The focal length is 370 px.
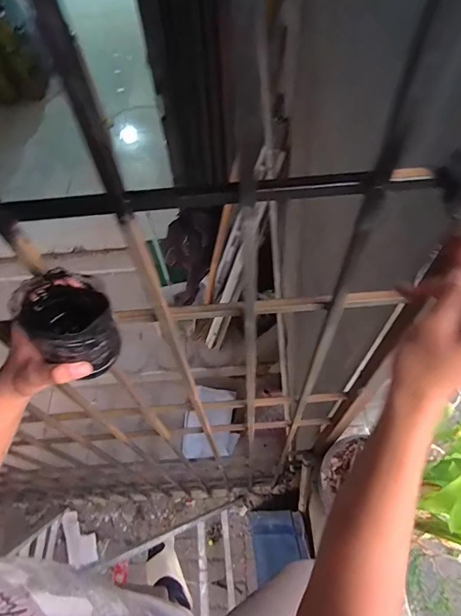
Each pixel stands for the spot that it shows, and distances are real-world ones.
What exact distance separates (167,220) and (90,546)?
1.766 metres

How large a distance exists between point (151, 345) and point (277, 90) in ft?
4.795

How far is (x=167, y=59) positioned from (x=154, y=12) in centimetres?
17.0

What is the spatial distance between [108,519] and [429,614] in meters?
1.611

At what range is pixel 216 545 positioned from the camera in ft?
6.303

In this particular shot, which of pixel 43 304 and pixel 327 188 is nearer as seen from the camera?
pixel 327 188

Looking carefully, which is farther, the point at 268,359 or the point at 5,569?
the point at 268,359

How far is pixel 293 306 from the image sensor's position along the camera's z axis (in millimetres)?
510

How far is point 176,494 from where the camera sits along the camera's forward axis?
202.3 cm

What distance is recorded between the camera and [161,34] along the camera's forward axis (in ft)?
5.227

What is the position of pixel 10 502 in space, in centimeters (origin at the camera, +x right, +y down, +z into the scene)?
(-120.1, 105.8, 198.0)

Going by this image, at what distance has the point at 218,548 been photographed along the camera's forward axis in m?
1.907

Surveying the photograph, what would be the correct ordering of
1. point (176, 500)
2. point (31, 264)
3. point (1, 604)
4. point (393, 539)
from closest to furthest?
point (1, 604) → point (393, 539) → point (31, 264) → point (176, 500)

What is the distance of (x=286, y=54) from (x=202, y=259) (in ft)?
3.305

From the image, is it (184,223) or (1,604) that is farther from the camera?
(184,223)

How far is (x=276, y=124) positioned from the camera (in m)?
1.596

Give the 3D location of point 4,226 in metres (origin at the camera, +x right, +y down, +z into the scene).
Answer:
(-0.215, -0.078, 0.352)

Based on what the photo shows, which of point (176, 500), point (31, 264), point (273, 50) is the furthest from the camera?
point (176, 500)

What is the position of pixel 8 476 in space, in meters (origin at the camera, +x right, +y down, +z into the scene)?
(-0.858, 0.648, 1.404)

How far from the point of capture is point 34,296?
382 millimetres

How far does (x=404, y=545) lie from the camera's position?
340mm

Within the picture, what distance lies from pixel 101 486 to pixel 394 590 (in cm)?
170.5

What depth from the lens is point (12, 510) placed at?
197.6 centimetres
